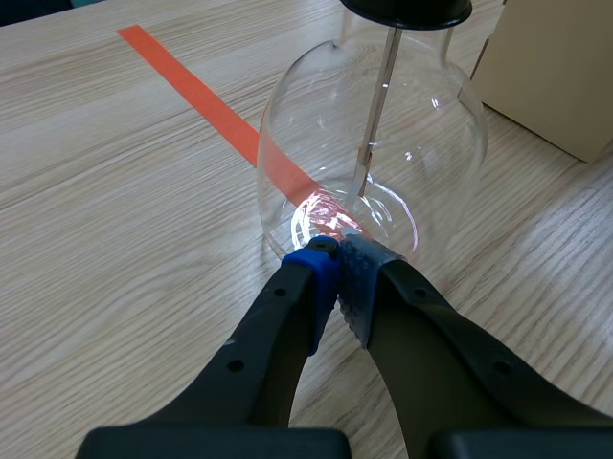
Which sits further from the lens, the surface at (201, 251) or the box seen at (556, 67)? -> That's the box seen at (556, 67).
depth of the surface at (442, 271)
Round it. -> Maybe 19 centimetres.
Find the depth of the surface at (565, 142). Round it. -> Roughly 24 centimetres.
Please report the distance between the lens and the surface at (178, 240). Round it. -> 20 centimetres.
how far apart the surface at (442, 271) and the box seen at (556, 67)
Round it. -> I'd say 15 centimetres.
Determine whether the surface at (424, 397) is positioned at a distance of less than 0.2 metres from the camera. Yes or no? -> Yes.
